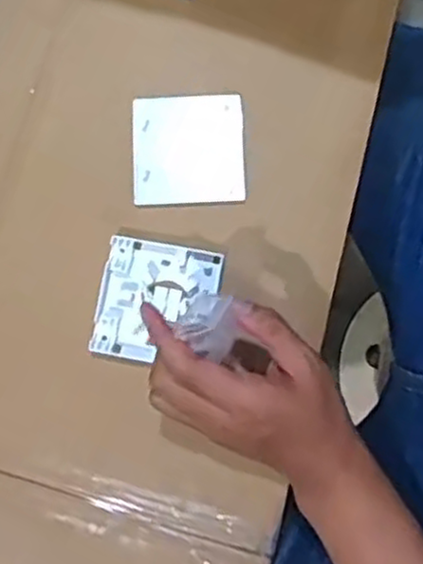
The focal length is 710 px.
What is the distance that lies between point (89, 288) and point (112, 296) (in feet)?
0.22

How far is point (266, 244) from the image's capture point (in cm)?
55.2

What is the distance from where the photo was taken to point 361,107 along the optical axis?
0.56m

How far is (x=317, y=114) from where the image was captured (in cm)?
55.9

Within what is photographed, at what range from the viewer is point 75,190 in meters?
0.61

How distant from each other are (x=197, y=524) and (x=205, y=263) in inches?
7.19

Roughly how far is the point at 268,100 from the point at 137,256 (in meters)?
0.16

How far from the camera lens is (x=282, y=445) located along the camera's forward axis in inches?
18.40

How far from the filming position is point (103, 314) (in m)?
0.54

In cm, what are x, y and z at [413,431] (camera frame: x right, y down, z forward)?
(13.8, 9.8, 51.8)

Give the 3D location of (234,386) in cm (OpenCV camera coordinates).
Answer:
(1.4, 6.0, 45.0)

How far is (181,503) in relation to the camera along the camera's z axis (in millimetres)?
547

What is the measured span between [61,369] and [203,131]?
21.9 cm

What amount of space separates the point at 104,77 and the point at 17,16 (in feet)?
0.29

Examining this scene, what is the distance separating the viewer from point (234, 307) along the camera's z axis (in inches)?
18.36

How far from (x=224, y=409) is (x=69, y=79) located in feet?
1.02

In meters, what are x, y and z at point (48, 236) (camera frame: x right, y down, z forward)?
(-0.138, -0.040, 0.603)

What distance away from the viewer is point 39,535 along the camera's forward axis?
0.54 metres
